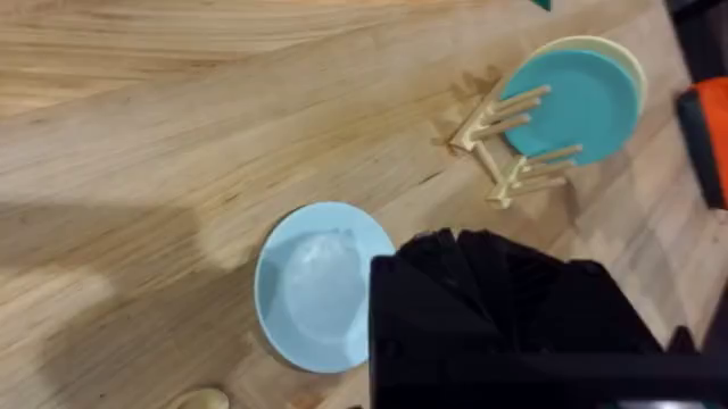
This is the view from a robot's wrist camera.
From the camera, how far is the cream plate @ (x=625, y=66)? About 345 millimetres.
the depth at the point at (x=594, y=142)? I'd say 379 millimetres.
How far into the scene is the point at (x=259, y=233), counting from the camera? Maybe 270 millimetres.
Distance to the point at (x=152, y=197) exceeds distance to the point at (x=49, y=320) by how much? The point at (x=152, y=197) sits 34 millimetres further back.
